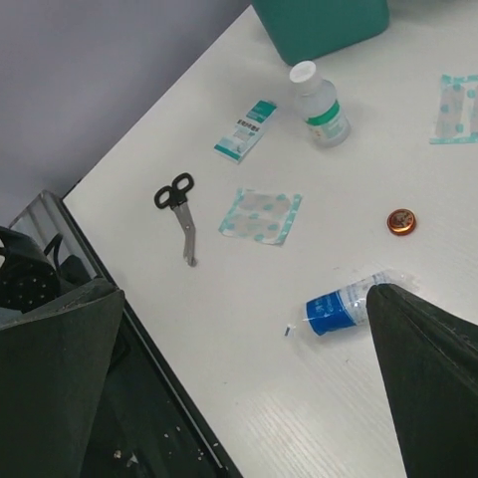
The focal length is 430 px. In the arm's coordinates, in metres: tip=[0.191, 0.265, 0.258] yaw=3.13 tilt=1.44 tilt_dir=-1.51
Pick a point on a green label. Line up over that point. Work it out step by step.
Green label: at (320, 119)
Going straight down, the gripper lands at: (394, 408)
Gap right in the picture: about -0.019 m
Gap up in the picture: about 0.284 m
Picture right, in the arm's axes = (cos(yaw), sin(yaw)) = (cos(3.13), sin(3.13)) = (-1.000, 0.012)
Picture up, in the arm's axes = (-sin(yaw), cos(yaw)) = (-0.012, -1.000)
Move = gap right * picture right + gap up * picture up = -0.019 * (-1.000, 0.012) + 0.284 * (-0.012, -1.000) = (0.016, -0.284) m
Target = tip + move = (0.191, 0.265) + (0.016, -0.284) = (0.207, -0.019) m
Distance to move = sqrt(0.016^2 + (-0.284)^2) = 0.284 m
Already lined up (within 0.02 m)? 0.284 >= 0.02, so no
